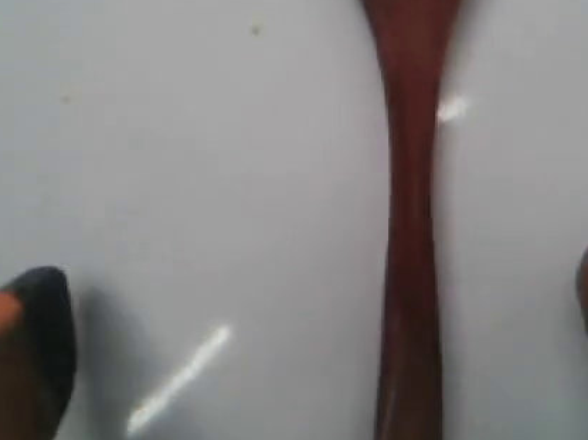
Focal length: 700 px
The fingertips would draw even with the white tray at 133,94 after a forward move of 2.8 centimeters.
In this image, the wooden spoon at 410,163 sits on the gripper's right.
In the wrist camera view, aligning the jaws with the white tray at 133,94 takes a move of 3.9 centimeters left and 3.2 centimeters up.
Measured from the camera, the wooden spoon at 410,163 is 12.5 centimeters away.
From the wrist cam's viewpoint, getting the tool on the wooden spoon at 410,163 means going up.
